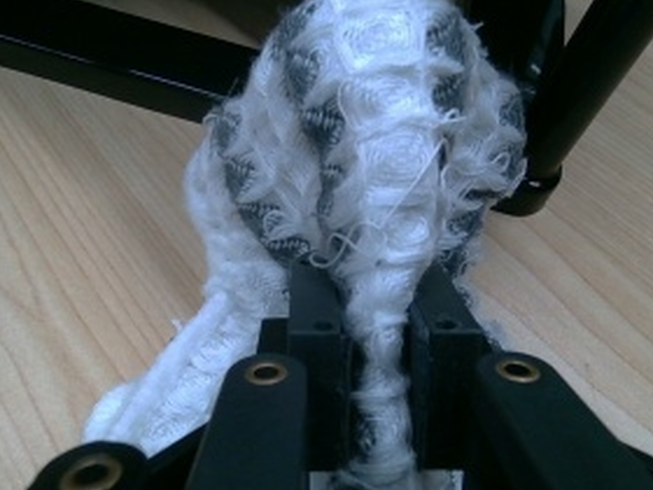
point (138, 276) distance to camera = 136 mm.
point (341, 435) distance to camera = 75 mm.
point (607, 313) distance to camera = 149 mm.
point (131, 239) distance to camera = 142 mm.
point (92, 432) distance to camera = 88 mm.
